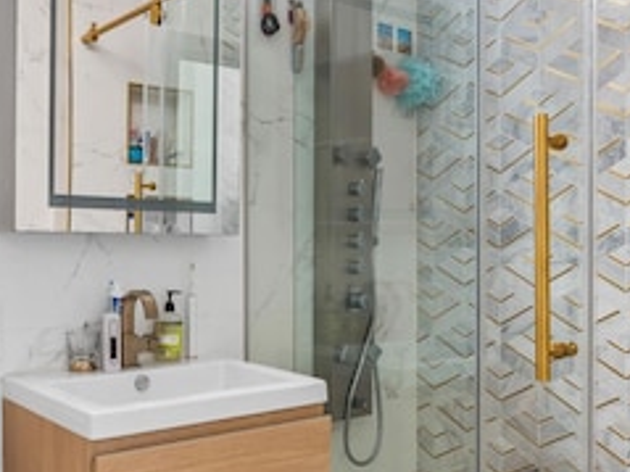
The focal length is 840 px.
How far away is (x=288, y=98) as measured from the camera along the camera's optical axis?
2349 millimetres

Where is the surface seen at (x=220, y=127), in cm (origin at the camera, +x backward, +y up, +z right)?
(-231, 29, -27)

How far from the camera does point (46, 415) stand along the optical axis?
1685mm

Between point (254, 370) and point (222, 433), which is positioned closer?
point (222, 433)

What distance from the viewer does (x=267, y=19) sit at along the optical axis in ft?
7.74

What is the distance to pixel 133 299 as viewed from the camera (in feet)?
6.96

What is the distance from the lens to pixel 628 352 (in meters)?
2.49

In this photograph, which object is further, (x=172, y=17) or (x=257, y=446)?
(x=172, y=17)

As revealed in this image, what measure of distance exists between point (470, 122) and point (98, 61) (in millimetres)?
888

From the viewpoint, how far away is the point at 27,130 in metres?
1.88

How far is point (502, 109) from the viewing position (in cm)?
187

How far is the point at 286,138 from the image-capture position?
2.36 metres

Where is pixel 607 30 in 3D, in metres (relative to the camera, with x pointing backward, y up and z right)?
(-2.49, 0.56, 0.79)

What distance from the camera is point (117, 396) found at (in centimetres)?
199

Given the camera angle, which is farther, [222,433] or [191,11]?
[191,11]

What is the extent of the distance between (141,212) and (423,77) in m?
0.75

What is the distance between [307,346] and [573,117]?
910 millimetres

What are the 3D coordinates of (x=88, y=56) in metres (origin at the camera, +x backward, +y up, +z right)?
(-2.00, 0.43, -0.55)

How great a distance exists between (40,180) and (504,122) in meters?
1.03

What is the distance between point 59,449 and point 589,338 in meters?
1.07

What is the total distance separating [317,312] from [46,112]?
2.90 ft
